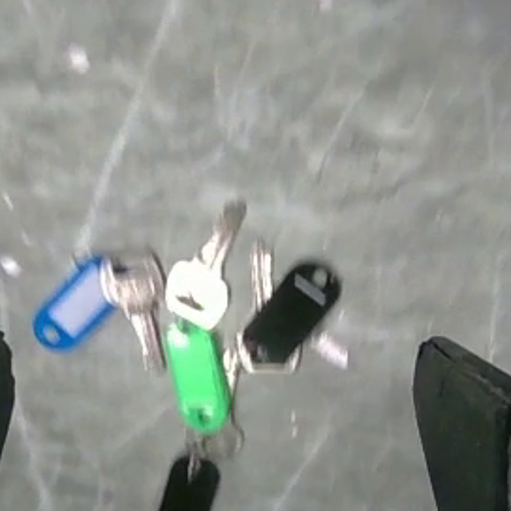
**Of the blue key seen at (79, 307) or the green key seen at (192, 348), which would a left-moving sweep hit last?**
The blue key

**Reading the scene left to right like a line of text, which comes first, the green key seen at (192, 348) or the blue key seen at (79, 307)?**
The blue key

